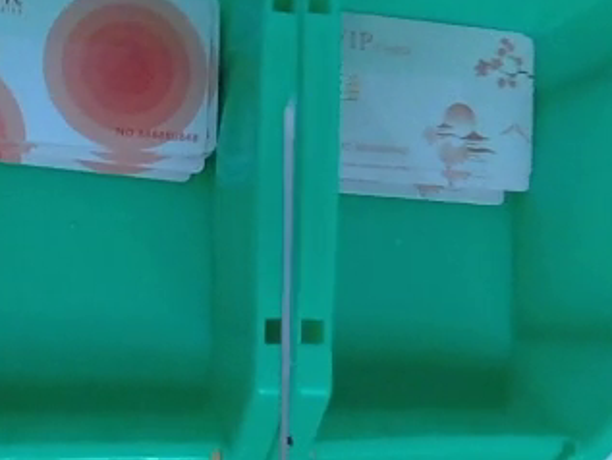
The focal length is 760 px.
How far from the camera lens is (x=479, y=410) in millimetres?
293

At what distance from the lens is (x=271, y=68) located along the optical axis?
20.7 centimetres

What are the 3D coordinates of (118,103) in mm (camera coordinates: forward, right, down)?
(252, -62, -41)

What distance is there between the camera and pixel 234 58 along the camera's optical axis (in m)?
0.244

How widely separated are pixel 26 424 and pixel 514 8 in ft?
0.717

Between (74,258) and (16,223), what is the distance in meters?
0.023

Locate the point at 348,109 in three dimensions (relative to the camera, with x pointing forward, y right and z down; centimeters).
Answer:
(27.6, 1.5, -4.2)

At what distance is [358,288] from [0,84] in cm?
14.3

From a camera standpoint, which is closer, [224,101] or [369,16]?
[224,101]

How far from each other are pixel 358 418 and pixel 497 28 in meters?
0.154

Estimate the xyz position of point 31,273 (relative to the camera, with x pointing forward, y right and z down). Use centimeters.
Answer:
(25.7, -9.5, 1.5)

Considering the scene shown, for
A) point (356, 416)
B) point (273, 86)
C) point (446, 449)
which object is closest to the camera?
point (273, 86)

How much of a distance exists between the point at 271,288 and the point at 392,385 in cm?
10.6

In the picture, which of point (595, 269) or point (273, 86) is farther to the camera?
point (595, 269)

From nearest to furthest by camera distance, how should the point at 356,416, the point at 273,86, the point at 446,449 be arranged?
the point at 273,86 < the point at 446,449 < the point at 356,416

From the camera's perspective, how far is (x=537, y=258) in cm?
28.9

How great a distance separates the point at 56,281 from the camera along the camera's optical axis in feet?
0.849

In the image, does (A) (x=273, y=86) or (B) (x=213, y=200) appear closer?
(A) (x=273, y=86)

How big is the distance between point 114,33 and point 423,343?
0.158 meters

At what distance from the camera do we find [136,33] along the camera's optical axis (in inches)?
10.06

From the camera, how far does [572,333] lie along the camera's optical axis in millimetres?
266

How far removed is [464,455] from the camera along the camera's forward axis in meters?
0.249

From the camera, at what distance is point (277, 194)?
0.203 meters
